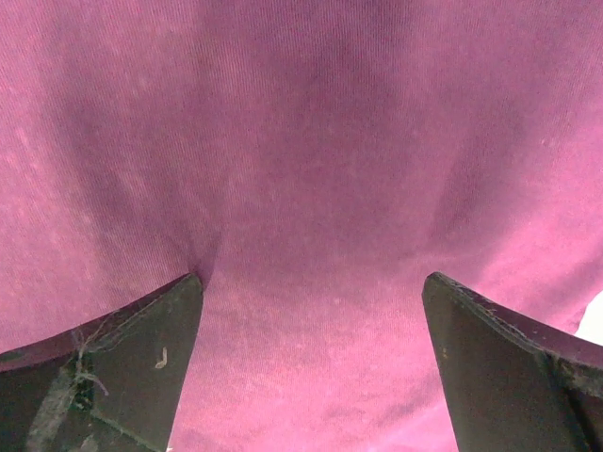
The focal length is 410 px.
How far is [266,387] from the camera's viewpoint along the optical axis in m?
0.184

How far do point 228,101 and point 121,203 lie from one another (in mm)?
49

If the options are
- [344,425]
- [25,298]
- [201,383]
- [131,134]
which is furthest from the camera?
[344,425]

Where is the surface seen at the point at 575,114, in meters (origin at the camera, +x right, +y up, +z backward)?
(0.099, 0.041, -0.144)

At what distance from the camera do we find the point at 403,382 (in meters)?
0.196

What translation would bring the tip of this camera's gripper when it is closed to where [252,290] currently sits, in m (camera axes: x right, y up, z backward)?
(-0.022, -0.006, -0.010)

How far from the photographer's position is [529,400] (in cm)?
7.5

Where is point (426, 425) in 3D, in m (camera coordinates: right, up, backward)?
(0.068, -0.108, -0.218)

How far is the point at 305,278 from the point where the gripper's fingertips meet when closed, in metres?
0.011

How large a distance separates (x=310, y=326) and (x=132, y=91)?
0.360ft

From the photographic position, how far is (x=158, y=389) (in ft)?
0.360

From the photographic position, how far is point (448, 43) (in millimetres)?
125

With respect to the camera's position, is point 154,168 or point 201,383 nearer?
point 154,168

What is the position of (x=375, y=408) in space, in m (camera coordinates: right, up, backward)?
(0.037, -0.091, -0.202)

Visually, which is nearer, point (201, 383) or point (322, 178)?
point (322, 178)

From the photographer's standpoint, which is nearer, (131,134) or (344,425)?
(131,134)

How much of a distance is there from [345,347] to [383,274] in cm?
4.0

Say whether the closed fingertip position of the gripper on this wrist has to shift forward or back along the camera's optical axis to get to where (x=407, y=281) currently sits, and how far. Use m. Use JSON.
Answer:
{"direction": "forward", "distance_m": 0.019}

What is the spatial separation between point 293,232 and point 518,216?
0.092m

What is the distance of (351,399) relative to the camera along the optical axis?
7.74 inches

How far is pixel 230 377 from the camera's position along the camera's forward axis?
0.178 metres

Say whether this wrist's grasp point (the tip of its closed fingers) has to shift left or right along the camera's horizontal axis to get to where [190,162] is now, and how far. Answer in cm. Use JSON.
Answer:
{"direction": "left", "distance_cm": 3.9}

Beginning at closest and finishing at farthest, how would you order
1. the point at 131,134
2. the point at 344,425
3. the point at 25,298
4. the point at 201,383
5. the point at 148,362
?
the point at 148,362, the point at 131,134, the point at 25,298, the point at 201,383, the point at 344,425

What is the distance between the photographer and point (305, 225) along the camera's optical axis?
0.149 m

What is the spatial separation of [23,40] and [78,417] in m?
0.096

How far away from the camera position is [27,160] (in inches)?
4.84
